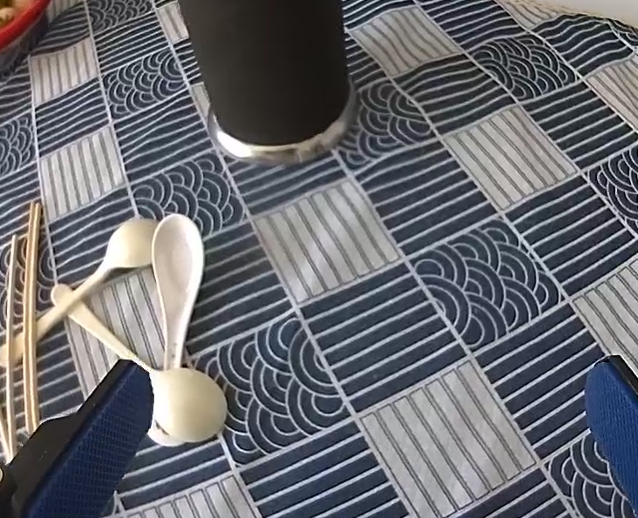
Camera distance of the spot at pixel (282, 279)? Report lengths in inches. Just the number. 13.3
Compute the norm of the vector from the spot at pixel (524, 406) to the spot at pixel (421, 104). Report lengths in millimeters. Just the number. 234
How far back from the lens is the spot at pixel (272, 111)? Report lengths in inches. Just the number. 13.6
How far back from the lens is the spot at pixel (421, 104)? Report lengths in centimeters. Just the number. 39.1
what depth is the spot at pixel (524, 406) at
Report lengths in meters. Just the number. 0.280
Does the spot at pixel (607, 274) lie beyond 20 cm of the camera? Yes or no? Yes
